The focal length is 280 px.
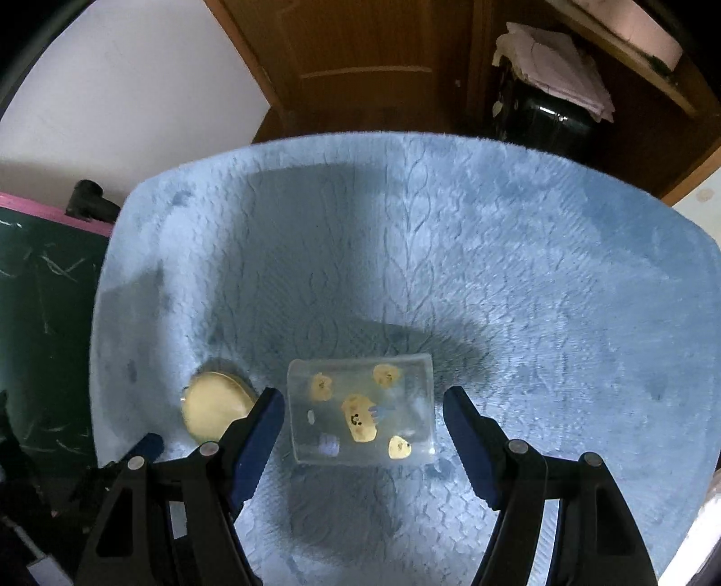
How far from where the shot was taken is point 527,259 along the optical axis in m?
0.123

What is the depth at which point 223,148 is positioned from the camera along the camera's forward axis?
2.502 feet

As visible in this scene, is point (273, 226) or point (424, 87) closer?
point (273, 226)

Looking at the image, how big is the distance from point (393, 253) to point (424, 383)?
0.067 metres

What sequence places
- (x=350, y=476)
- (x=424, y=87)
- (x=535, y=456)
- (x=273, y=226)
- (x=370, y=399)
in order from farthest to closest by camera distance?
(x=424, y=87), (x=273, y=226), (x=350, y=476), (x=370, y=399), (x=535, y=456)

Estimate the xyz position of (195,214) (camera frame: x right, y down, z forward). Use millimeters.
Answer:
(-122, -75, 164)

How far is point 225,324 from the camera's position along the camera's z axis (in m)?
0.147

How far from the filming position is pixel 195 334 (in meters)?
0.150

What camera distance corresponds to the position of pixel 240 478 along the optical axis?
66 millimetres

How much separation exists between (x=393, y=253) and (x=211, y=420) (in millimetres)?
131

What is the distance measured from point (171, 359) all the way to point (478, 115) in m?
1.172

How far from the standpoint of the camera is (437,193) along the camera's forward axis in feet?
0.445

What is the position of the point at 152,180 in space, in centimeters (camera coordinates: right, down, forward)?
(-20.4, -13.3, 18.5)

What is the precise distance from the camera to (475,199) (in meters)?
0.131

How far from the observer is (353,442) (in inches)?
4.00

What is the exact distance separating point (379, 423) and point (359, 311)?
0.183ft

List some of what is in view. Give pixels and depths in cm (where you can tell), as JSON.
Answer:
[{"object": "wooden door", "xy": [374, 63]}, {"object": "dark bin", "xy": [541, 122], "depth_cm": 45.1}]

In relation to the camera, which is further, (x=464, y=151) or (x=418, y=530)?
(x=464, y=151)
